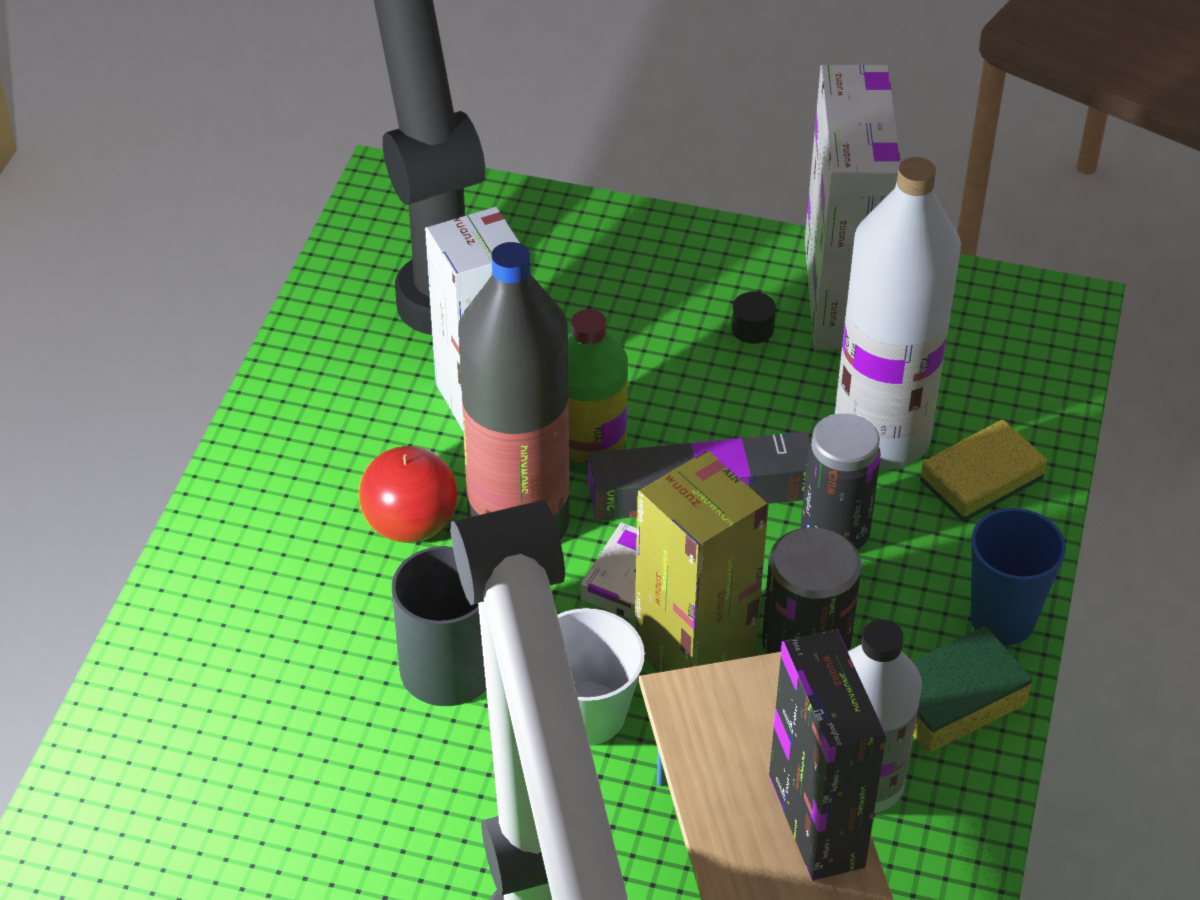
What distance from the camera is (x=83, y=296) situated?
3127 millimetres

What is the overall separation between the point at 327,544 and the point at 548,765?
69.1cm

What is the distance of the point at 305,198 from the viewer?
326.3 centimetres

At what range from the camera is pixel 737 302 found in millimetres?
2198

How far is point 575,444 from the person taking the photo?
206.3 centimetres

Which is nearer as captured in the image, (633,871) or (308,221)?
(633,871)

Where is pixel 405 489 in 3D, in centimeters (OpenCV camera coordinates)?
(-16.4, 3.3, 198.0)

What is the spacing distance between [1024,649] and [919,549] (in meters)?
0.13

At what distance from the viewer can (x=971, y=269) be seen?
227.3cm

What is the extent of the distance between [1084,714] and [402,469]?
3.371 ft

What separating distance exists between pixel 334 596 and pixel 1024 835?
60.4cm

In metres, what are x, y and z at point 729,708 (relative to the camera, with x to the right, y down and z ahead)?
(0.098, 0.196, 1.785)

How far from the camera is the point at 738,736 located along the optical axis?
1.77 meters

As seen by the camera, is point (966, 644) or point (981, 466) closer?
point (966, 644)

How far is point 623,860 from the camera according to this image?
1.82 meters

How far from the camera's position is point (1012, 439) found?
82.10 inches

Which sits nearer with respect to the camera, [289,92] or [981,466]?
[981,466]
